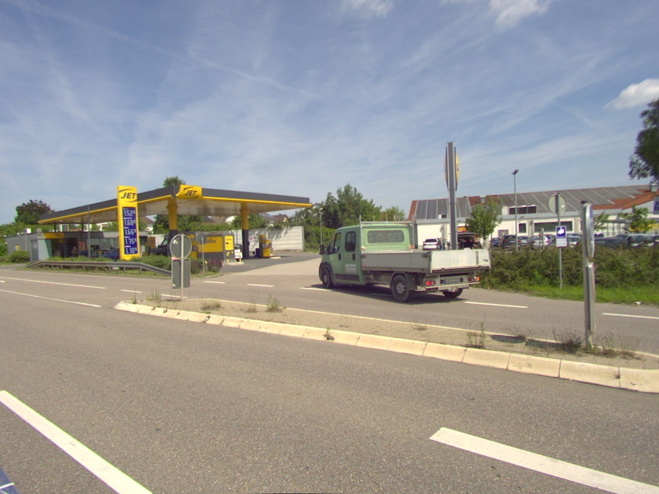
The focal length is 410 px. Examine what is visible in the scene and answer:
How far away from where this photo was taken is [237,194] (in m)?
35.0

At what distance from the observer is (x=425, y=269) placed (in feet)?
34.0

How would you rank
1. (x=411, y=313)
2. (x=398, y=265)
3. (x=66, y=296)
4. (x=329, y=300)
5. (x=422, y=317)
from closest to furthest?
(x=422, y=317), (x=411, y=313), (x=398, y=265), (x=329, y=300), (x=66, y=296)

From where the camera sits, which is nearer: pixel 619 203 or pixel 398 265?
pixel 398 265

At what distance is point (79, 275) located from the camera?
89.4 feet

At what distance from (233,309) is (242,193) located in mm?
27905

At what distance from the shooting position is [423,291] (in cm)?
1049

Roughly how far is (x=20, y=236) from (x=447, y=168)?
64541 mm

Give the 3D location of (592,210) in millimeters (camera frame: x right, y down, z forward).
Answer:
(2983, -412, 4921)

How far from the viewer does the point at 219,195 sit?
33.3m

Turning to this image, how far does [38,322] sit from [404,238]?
9.90 metres

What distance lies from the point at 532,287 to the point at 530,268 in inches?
34.8

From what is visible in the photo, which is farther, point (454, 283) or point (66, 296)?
point (66, 296)

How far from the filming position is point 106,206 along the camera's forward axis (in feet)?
118

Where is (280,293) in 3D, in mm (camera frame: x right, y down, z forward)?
(-1655, 1508, 13584)

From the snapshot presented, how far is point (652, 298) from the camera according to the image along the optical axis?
10.7m

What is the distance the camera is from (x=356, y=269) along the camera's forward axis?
42.2 feet

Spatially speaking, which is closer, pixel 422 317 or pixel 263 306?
pixel 422 317

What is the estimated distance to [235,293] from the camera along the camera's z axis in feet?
46.1

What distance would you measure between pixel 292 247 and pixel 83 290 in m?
40.3

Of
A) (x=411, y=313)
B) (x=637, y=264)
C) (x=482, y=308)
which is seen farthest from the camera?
(x=637, y=264)

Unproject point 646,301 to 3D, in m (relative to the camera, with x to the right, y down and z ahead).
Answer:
(7.62, 1.27, 10.53)

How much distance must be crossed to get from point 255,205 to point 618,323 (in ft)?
104
